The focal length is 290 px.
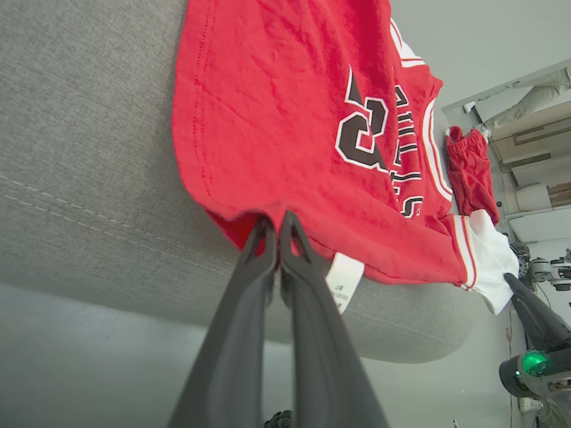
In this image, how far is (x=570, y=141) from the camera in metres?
2.774

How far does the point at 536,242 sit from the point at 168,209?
3568 millimetres

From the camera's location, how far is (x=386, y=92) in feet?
0.907

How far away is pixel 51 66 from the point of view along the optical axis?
0.390 feet

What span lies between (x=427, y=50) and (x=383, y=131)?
0.665 metres

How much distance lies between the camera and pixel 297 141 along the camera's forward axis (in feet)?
0.697

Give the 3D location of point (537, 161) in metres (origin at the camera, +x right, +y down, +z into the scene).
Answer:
(2.623, -0.543, 3.065)

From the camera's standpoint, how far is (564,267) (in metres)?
2.346

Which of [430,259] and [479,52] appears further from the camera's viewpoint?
[479,52]

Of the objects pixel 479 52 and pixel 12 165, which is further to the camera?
pixel 479 52

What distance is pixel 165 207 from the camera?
0.536 feet

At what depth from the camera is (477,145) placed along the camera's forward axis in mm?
470

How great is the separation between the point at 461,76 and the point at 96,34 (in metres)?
0.956

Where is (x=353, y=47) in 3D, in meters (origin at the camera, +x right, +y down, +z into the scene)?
(0.065, -0.160, 0.275)

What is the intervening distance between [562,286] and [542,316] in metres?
2.807

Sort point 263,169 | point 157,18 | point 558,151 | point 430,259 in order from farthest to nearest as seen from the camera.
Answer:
point 558,151
point 430,259
point 263,169
point 157,18

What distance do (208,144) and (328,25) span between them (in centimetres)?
15.2

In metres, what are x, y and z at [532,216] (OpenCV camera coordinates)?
(2.205, 0.018, 2.652)

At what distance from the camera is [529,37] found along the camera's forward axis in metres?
0.700

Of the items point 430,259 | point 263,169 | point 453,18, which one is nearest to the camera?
point 263,169

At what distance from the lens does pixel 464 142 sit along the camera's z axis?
1.523ft

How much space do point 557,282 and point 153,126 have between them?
10.407 ft

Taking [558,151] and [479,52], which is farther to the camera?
[558,151]
